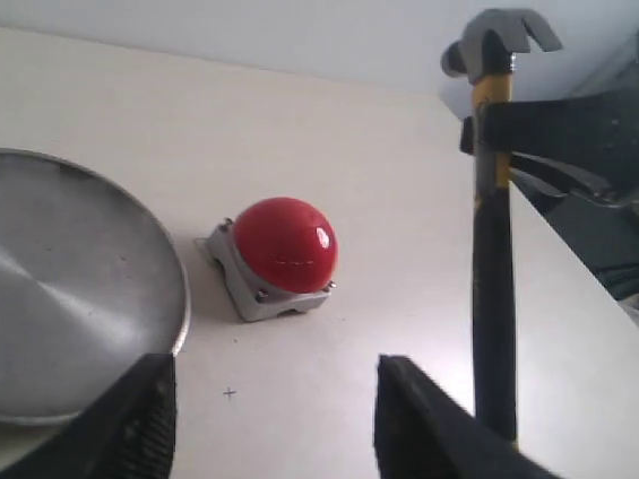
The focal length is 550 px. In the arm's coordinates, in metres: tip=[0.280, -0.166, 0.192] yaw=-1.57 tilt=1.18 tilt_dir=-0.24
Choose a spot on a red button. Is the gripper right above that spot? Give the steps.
Red button: pixel (285, 242)
Spot straight below the gripper: below the picture
Error right in the picture ≈ 0.100 m
Error up in the picture ≈ 0.228 m
Picture right, in the arm's axes = (cos(yaw), sin(yaw)) = (cos(-1.57), sin(-1.57)) = (0.001, -1.000)
Picture up, in the arm's axes = (-sin(yaw), cos(yaw)) = (1.000, 0.001)
Move = error right · picture right + error up · picture up = 0.100 · (0.001, -1.000) + 0.228 · (1.000, 0.001) = (0.228, -0.100) m
New position = tip + move = (0.280, -0.166) + (0.228, -0.100) = (0.508, -0.266) m
Distance to move = √(0.228² + (-0.100)²) = 0.249 m
Lined up (within 0.02 m)? 0.249 ≥ 0.02, so no
